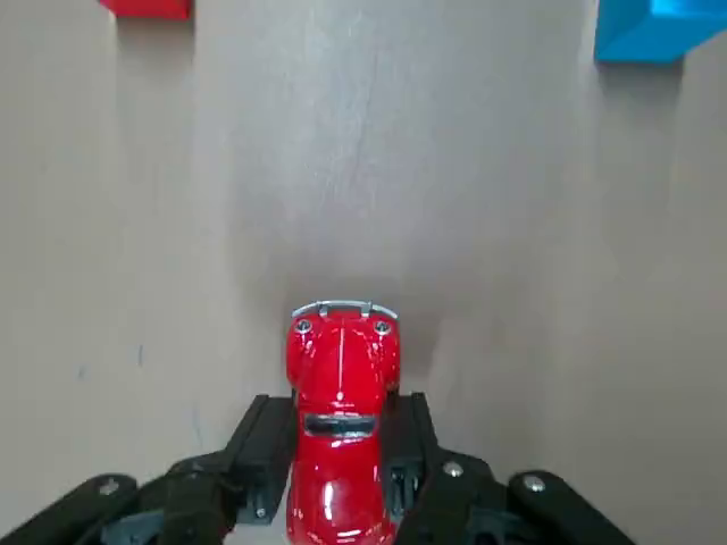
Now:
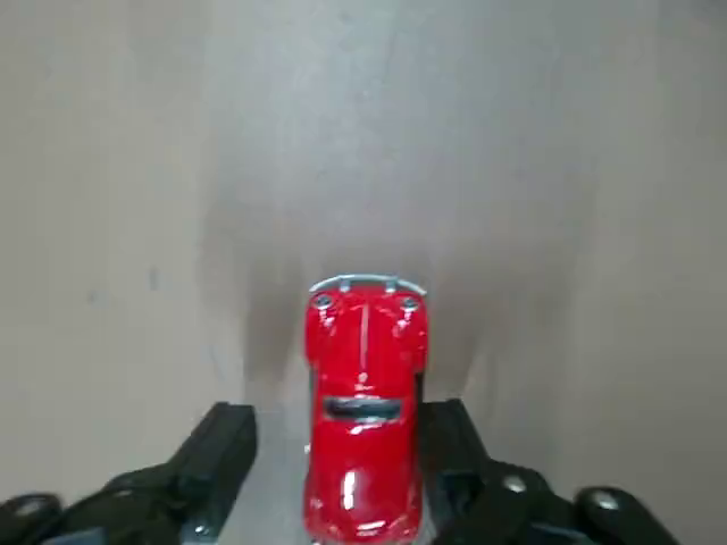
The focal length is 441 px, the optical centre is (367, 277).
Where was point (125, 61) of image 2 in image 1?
[122, 165]
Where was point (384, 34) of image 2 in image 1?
[360, 144]
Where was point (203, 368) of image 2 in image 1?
[193, 445]
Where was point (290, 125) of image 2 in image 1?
[274, 224]
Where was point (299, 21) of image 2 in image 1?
[282, 131]
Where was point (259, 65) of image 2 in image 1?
[246, 170]
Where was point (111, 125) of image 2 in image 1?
[108, 222]
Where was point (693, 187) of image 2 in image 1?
[639, 282]
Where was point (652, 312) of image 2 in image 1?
[605, 393]
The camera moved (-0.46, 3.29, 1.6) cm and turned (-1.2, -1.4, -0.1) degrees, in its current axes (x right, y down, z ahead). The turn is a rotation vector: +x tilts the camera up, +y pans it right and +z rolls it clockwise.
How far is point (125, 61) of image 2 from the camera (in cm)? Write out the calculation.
In image 1: (122, 165)
Lens distortion: small
Without the rotation = (122, 165) rotated by (1.2, 1.4, 0.1) degrees = (135, 156)
Disparity in y = 156 - 61 = 95 px
Pixels from centre = 156 - 277 = -121 px
Depth = (focal length × move down - pixels from centre × move ahead) / disparity = (441 × 3.29 - (-121) × 1.6) / 95 = (1450.89 - (-193.6)) / 95 = 1644.49 / 95 = 17.3 cm
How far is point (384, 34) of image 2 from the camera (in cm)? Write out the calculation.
In image 1: (360, 144)
Lens distortion: small
Without the rotation = (360, 144) rotated by (1.2, 1.4, 0.1) degrees = (371, 134)
Disparity in y = 134 - 34 = 100 px
Pixels from centre = 134 - 277 = -143 px
Depth = (focal length × move down - pixels from centre × move ahead) / disparity = (441 × 3.29 - (-143) × 1.6) / 100 = (1450.89 - (-228.8)) / 100 = 1679.69 / 100 = 16.8 cm
